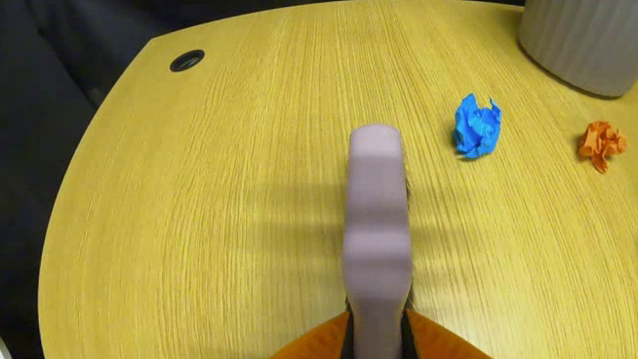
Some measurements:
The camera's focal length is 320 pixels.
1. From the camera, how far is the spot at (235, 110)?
27.4 cm
